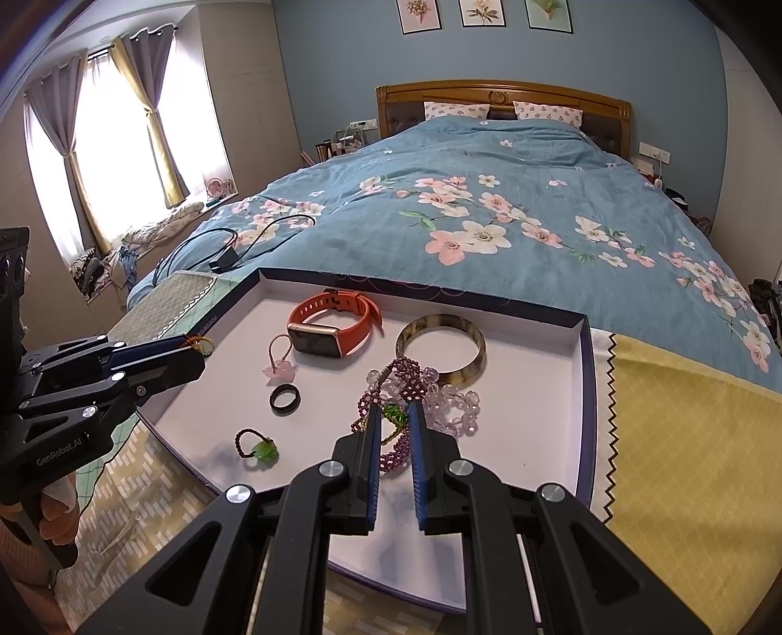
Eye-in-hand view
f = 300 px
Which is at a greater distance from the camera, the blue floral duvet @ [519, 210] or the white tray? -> the blue floral duvet
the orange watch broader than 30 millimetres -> yes
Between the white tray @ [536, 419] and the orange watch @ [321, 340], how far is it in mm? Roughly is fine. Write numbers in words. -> one hundred fifty-one millimetres
